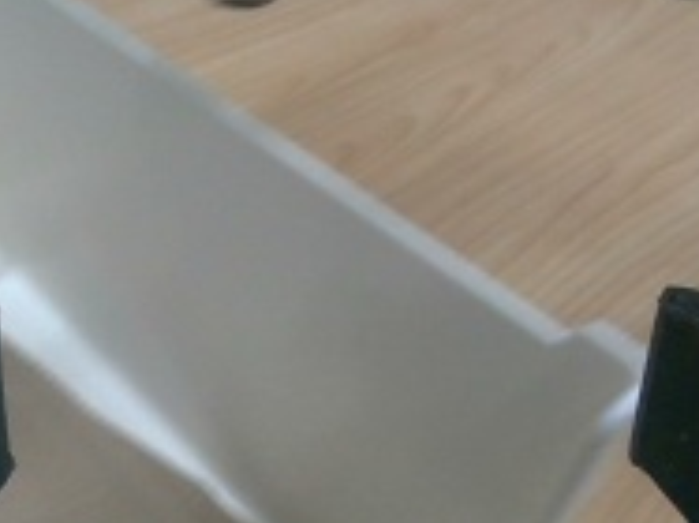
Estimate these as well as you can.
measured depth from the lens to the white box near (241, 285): 20.5 centimeters.
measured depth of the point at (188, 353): 24.1 centimeters.
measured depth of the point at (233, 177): 18.8 centimeters.
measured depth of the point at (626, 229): 39.6 centimeters.
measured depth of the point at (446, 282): 15.5 centimeters.
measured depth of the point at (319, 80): 46.4 centimeters.
